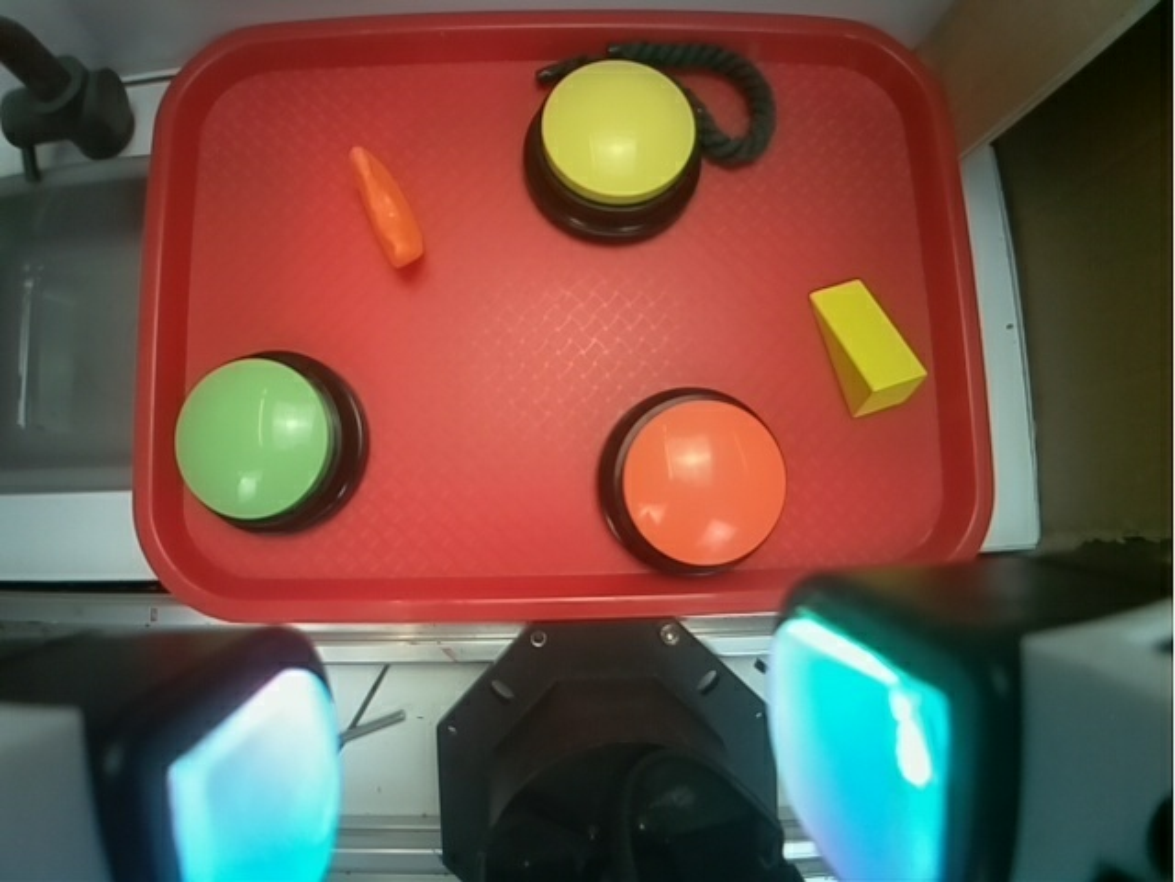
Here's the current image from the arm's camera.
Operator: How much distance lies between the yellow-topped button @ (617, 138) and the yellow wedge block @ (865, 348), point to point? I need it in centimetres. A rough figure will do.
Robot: ~16 centimetres
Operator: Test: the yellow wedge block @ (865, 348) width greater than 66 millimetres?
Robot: no
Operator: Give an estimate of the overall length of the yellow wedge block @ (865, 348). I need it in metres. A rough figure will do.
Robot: ~0.07 metres
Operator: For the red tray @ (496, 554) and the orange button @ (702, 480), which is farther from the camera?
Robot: the red tray
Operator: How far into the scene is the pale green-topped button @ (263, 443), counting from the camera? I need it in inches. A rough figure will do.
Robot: ~10 inches
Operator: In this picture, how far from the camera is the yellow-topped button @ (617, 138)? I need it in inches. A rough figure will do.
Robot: ~11 inches
